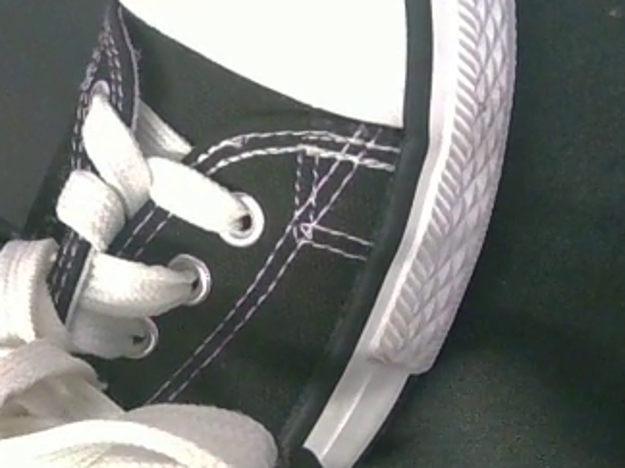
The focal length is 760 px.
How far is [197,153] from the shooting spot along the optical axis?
13.1 cm

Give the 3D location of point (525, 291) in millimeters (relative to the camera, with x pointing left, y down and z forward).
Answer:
(-37, 10, 137)

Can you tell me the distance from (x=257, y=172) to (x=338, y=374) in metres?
0.036

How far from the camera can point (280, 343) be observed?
0.128m

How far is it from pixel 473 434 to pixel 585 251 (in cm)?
3.7

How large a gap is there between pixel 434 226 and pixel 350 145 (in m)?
0.019

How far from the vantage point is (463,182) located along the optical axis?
0.125 m

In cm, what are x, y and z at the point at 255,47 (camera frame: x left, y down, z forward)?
(1.0, -3.2, 13.0)

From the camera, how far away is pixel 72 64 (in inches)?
8.17

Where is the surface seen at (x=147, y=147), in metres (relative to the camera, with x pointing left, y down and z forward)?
(0.030, -0.016, 0.135)

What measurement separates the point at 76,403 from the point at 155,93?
5.7 centimetres

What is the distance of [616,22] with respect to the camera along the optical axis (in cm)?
13.8

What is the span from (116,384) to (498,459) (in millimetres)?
70

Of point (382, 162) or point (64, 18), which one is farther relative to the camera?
point (64, 18)

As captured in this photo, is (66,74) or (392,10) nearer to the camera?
(392,10)

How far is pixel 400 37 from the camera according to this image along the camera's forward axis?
0.122 m

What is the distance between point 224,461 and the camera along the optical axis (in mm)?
85

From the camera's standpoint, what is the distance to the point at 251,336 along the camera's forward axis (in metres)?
0.130

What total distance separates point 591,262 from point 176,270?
7.1 centimetres

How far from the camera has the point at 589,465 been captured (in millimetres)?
127

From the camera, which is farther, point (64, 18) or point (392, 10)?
point (64, 18)
